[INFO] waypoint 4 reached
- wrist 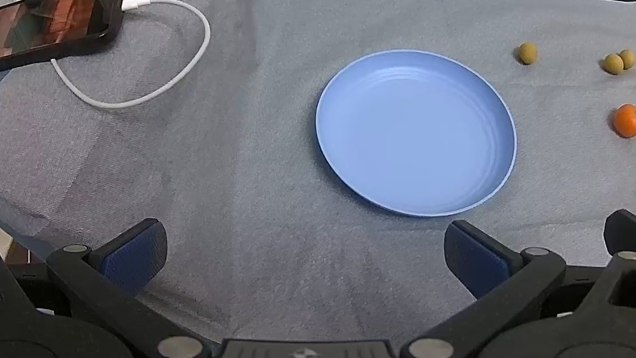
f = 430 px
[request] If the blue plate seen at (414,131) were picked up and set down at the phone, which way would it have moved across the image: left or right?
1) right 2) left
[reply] 2
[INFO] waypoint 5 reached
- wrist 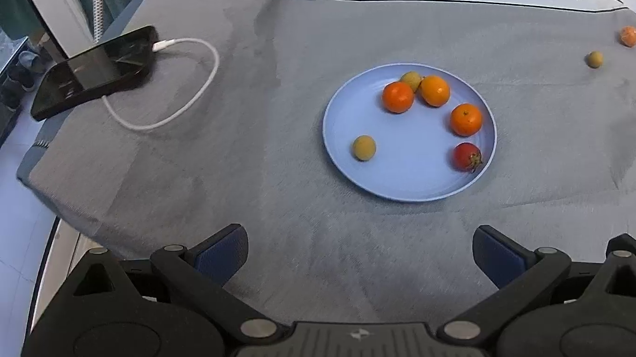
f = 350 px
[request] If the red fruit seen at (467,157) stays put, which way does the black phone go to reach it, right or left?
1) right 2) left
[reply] 1
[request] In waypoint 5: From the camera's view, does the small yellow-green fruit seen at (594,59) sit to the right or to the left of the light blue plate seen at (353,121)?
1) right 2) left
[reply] 1
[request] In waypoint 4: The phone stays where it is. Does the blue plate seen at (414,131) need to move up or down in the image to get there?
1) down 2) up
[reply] 2
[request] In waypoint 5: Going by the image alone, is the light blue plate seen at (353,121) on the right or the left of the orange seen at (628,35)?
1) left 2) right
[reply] 1
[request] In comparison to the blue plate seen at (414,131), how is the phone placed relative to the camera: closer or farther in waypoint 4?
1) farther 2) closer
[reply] 2
